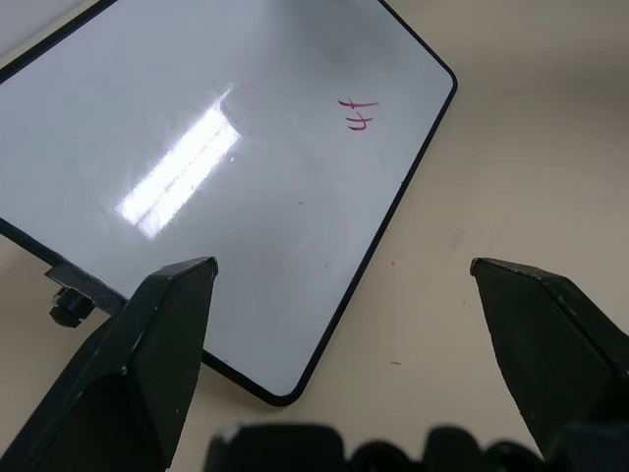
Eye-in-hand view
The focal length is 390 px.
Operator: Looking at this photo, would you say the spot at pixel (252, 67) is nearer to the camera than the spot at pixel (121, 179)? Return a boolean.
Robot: false
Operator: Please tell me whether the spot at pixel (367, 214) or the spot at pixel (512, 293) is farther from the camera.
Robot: spot at pixel (367, 214)
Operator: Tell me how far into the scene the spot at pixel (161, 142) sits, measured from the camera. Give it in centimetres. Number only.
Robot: 16.5
